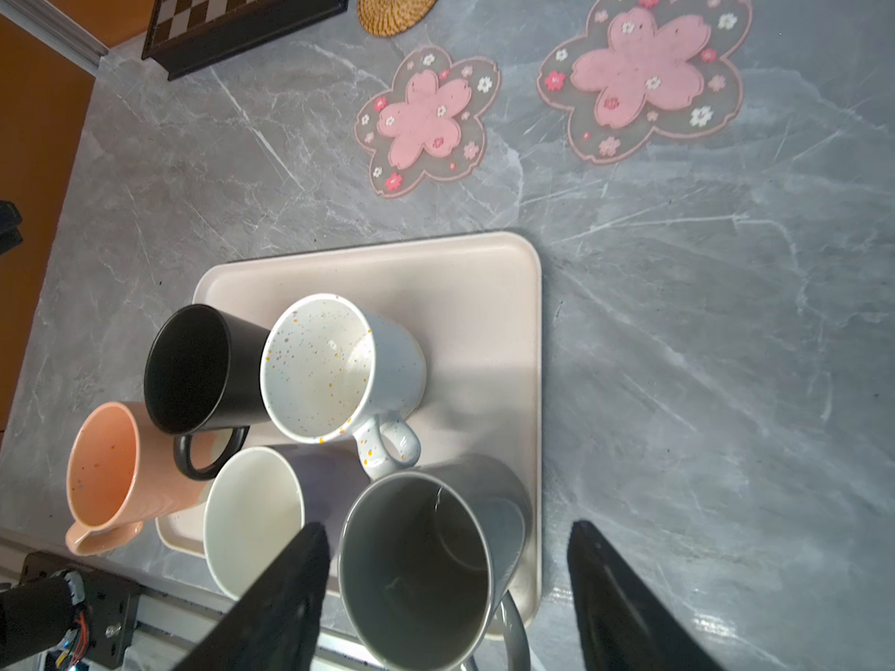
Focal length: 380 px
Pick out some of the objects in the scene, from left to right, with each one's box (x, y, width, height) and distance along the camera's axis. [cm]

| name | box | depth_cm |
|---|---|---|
| orange mug | [65, 401, 151, 154] | 33.7 |
| black mug | [144, 304, 126, 176] | 30.9 |
| beige tray | [157, 232, 385, 392] | 31.0 |
| white speckled mug | [260, 294, 166, 185] | 31.7 |
| gray mug | [338, 455, 195, 216] | 21.5 |
| pink flower coaster | [355, 46, 146, 152] | 36.5 |
| pink flower coaster | [538, 0, 214, 164] | 29.8 |

